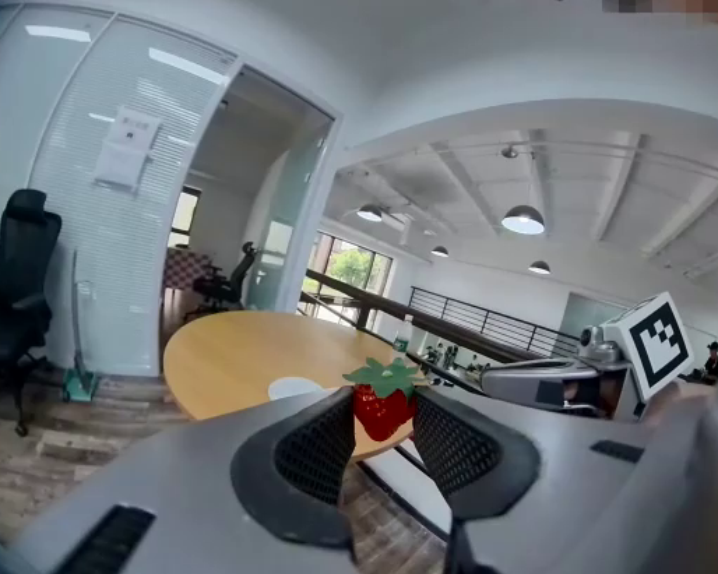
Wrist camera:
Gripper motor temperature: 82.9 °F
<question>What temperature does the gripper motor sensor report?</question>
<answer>The gripper motor sensor reports 82.9 °F.</answer>
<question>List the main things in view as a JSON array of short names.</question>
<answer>["strawberry", "gripper", "round wooden table", "white plate", "bottle", "office chairs", "glass partition", "posted papers", "railing", "pendant lamps", "black and white square marker", "window"]</answer>
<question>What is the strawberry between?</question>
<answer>The two gripper fingers</answer>
<question>How far is the spot at (x=458, y=257) away from the toy strawberry seen at (x=383, y=402)? No need to be exact. Write numbers in words.</question>
<answer>Seven hundred twenty-three centimetres</answer>
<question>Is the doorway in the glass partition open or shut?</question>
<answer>Open</answer>
